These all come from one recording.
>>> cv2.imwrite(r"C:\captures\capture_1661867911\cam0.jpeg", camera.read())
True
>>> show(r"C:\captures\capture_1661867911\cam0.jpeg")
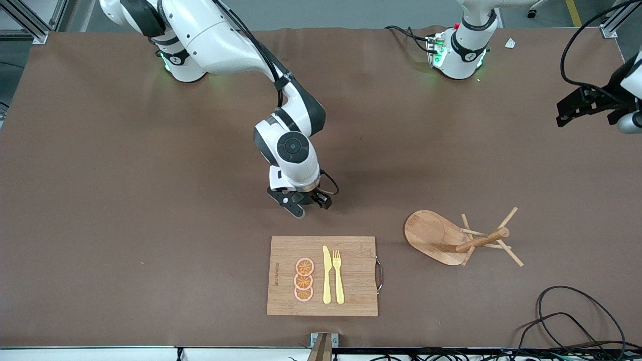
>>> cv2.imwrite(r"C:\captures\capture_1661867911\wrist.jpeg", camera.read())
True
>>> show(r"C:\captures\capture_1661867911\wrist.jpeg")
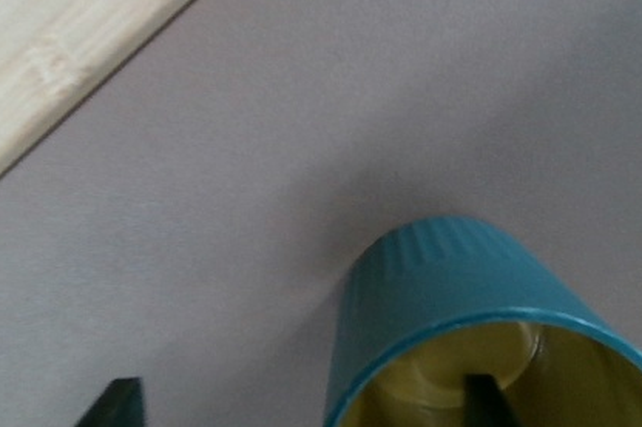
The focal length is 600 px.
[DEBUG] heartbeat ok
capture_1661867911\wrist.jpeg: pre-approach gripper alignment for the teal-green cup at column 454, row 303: 0.035m to the right / 0.034m up
